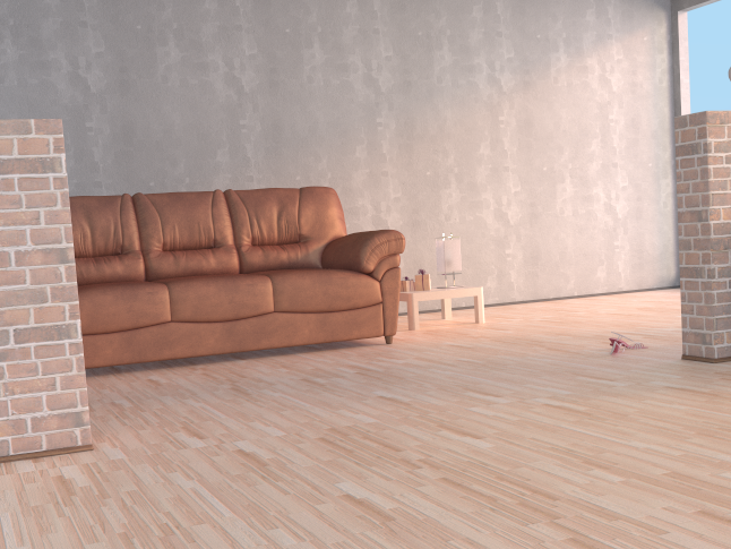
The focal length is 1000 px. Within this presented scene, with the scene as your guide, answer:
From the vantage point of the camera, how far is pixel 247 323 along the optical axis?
541 cm

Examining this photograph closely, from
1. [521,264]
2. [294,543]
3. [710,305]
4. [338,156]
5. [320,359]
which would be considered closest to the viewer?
[294,543]

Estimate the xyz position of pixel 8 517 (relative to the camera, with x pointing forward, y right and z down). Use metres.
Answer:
(2.46, -0.88, 0.60)

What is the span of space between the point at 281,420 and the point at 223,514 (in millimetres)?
1189

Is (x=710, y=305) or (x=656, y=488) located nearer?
(x=656, y=488)

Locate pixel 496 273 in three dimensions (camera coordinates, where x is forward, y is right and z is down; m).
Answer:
(7.98, 1.04, -0.01)

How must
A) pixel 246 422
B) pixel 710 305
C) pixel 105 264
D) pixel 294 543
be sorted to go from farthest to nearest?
pixel 105 264
pixel 710 305
pixel 246 422
pixel 294 543

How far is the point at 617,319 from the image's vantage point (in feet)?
20.6

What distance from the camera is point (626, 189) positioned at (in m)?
8.45

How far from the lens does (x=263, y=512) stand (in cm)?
235

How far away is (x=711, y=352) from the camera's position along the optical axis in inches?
166

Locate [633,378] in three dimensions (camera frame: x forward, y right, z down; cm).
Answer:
(395, 106, 41)

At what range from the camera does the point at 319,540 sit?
2.10m

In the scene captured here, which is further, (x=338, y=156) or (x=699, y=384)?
(x=338, y=156)

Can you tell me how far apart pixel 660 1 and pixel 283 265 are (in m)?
4.47

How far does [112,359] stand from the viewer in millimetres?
5135

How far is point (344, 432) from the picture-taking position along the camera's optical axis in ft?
10.6

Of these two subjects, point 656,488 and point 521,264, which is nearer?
point 656,488

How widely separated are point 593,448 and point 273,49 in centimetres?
511

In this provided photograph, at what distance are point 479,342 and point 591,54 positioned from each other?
3.71 meters

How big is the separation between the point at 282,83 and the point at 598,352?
349 cm

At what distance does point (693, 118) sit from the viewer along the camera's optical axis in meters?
4.24

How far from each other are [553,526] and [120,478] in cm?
131
